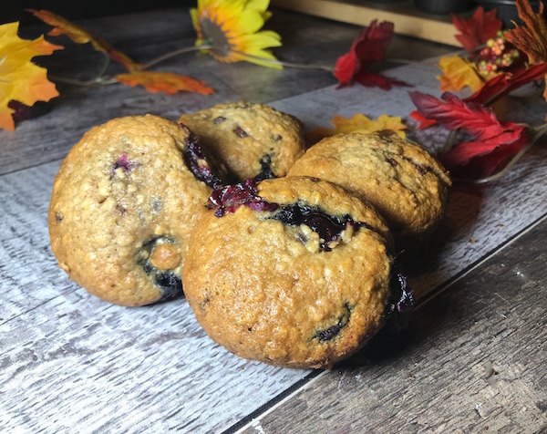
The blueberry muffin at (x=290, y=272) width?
Best guess: 72 millimeters.
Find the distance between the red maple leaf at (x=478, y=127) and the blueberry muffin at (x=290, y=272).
Somewhere around 153 millimeters.
